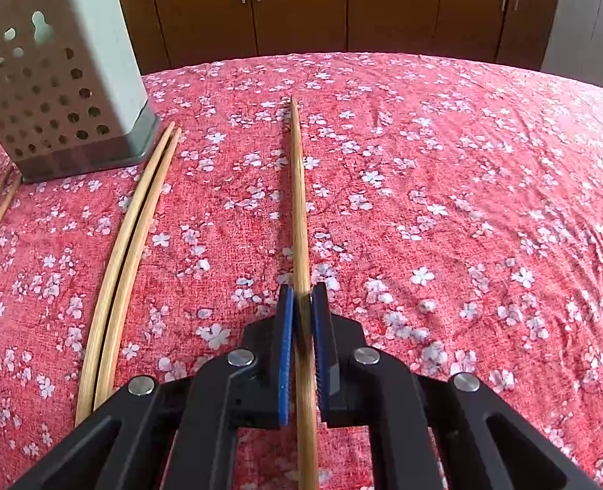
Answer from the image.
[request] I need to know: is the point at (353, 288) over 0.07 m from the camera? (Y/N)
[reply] Y.
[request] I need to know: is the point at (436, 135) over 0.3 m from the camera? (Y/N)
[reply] N.
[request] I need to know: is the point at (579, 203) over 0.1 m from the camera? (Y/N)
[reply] Y.
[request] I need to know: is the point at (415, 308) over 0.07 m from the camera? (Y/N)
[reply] Y.
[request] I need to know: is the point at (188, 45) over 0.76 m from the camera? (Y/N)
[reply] Y.
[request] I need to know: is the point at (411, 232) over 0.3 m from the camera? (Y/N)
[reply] N.
